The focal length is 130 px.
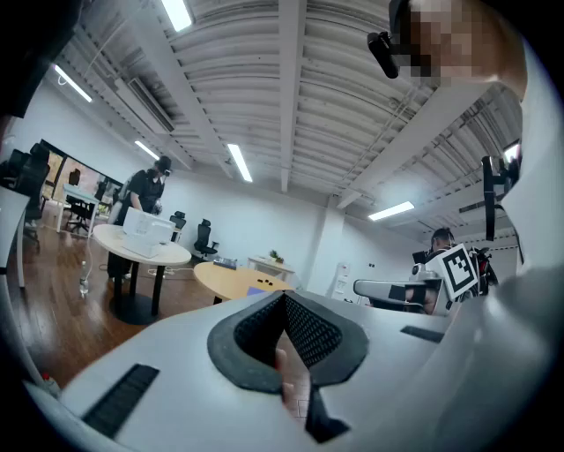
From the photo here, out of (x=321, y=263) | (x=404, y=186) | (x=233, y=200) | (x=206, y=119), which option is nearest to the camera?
(x=206, y=119)

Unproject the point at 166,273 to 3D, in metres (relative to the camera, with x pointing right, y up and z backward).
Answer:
(-2.180, -0.873, -1.943)

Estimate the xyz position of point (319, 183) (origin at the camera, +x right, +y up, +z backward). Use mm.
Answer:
(956, 1161, -3400)

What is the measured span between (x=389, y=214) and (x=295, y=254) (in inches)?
99.30

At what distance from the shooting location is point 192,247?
364.6 cm

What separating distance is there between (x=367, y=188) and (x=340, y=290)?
8.550 ft

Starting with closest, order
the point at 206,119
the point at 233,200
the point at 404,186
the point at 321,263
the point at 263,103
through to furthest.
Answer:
the point at 263,103 < the point at 206,119 < the point at 404,186 < the point at 321,263 < the point at 233,200

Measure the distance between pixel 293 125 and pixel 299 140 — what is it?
50.4 cm

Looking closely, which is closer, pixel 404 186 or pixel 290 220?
pixel 404 186

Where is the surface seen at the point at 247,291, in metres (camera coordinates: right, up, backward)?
(-0.269, -0.481, -0.906)

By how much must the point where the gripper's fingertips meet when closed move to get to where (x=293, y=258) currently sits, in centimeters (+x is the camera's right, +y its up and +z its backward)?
(27.8, -83.4, -354.7)

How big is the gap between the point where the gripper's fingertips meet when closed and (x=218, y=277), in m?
1.093

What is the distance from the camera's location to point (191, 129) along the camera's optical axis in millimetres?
2361

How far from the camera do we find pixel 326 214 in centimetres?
364.4

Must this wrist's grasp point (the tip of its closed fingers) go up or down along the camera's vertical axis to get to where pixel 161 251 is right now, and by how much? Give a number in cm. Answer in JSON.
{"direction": "down", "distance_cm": 17.3}

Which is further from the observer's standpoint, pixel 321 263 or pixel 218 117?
pixel 321 263

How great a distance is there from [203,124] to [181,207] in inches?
116.37

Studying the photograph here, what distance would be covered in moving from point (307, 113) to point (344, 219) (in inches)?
120.00

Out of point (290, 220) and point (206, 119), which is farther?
point (290, 220)

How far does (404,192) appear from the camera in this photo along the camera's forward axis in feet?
7.786

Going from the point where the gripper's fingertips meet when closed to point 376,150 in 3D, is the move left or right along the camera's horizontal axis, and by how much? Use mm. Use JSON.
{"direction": "right", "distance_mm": 1541}

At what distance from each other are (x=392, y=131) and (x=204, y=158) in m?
4.778

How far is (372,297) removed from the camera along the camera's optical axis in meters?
0.172

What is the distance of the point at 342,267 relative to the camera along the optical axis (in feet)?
11.031

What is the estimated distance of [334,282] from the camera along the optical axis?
11.225 ft

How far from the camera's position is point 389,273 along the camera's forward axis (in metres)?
3.546

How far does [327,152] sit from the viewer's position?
2.264 m
